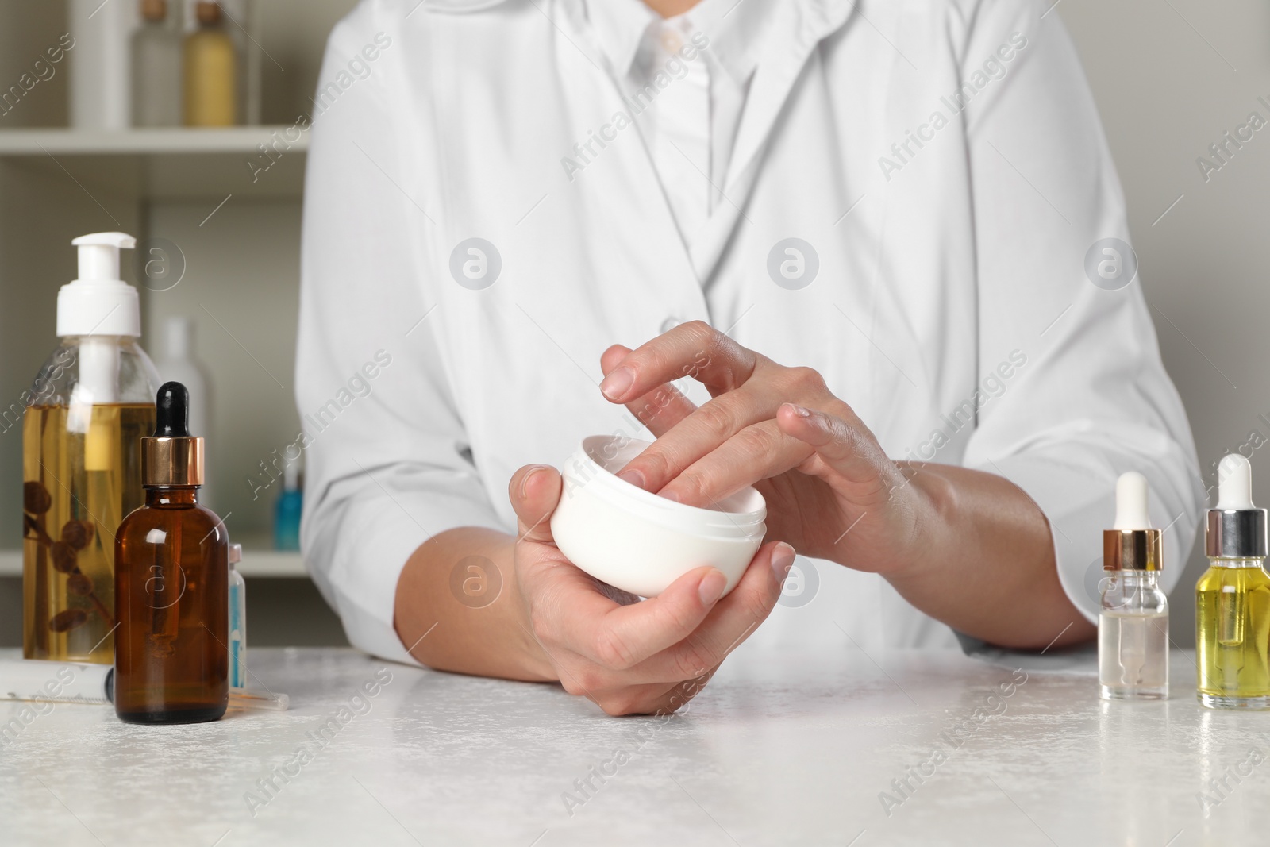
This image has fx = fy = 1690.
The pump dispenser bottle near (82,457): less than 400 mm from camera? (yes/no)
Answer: No.
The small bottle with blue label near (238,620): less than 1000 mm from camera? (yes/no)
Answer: Yes.
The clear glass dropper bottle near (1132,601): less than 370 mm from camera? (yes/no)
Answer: No.
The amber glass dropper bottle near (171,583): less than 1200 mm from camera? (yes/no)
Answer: Yes.
